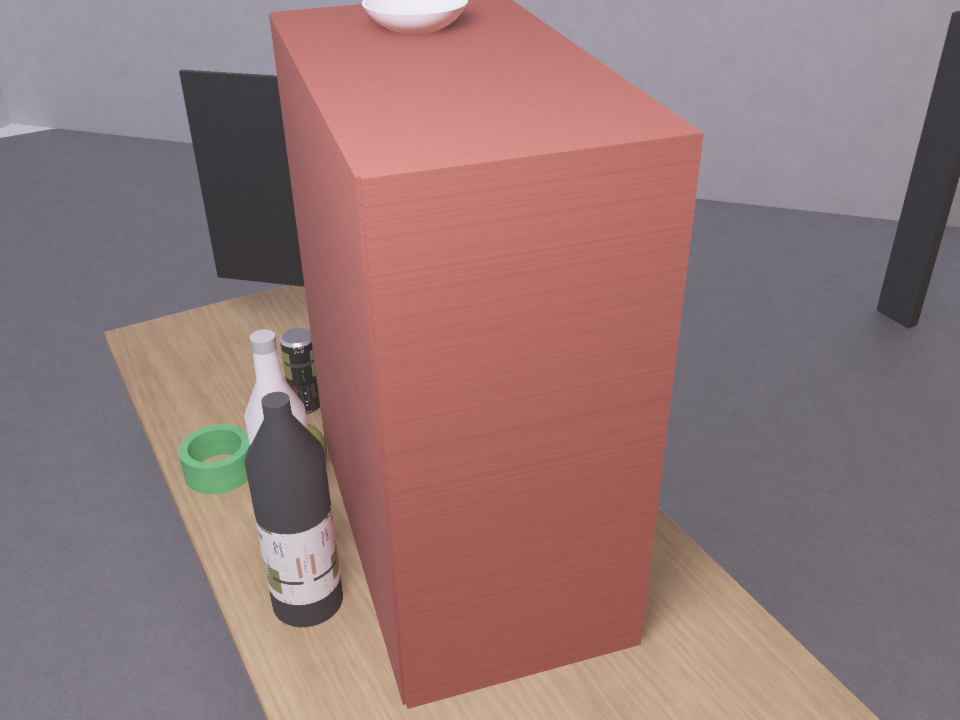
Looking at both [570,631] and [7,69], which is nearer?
[570,631]

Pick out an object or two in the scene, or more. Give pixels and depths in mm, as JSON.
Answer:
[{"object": "bottle", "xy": [294, 516], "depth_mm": 1064}]

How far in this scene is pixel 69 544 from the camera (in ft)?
8.21

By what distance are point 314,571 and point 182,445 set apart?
374 mm

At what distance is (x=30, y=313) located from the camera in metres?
3.48

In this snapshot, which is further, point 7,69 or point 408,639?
point 7,69

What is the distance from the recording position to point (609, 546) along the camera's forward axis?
40.31 inches

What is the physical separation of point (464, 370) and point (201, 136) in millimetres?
813

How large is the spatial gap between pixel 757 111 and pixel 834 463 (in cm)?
180.4

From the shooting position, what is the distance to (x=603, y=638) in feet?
3.63

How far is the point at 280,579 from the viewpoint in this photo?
112.2 cm

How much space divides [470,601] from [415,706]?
16.1 cm

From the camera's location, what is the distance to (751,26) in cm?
378.3

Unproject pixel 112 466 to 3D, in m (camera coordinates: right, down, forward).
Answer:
(-1.060, 0.307, 2.761)

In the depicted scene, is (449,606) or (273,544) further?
(273,544)

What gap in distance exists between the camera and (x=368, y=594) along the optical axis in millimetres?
1206

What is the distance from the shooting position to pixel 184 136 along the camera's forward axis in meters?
4.85

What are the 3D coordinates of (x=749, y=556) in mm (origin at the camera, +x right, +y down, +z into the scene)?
(686, 500, 2437)
